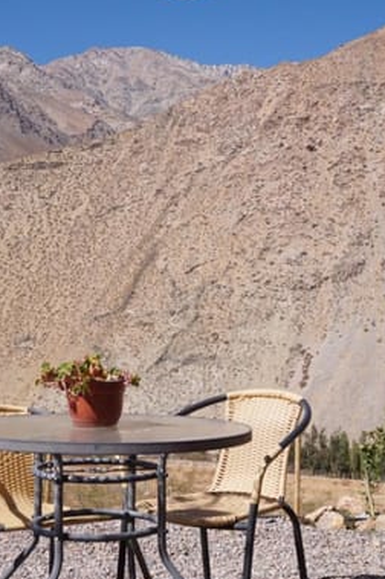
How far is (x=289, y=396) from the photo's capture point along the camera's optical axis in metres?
3.96

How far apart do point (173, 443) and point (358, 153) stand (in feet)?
81.6

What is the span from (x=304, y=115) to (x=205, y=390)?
9.72 m

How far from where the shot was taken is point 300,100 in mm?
29400

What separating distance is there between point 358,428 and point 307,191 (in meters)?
8.63

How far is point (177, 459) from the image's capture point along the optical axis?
14.0m

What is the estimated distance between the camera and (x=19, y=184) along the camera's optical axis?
106 feet

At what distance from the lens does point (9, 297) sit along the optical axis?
1114 inches

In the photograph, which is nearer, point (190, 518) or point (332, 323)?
point (190, 518)

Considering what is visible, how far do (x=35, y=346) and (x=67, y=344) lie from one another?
1.04 m

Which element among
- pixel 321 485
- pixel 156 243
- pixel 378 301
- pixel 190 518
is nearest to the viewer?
pixel 190 518

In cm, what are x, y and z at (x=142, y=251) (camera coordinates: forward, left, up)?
(2773, 141, 108)

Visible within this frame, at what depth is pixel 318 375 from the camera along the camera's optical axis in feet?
72.7

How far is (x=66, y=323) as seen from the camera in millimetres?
26859

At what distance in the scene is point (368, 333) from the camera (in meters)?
22.5

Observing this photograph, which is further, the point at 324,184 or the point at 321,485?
the point at 324,184

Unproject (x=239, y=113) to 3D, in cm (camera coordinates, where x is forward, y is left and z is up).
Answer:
(3039, -144, 543)

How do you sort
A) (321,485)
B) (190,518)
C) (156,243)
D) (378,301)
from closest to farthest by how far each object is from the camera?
(190,518) → (321,485) → (378,301) → (156,243)

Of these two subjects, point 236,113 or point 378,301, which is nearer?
point 378,301

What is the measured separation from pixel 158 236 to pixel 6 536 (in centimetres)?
2233

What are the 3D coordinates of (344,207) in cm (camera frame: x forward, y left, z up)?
(2593, -401, 218)

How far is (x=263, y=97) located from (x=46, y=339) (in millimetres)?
10361

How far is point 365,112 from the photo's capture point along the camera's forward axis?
27979 mm
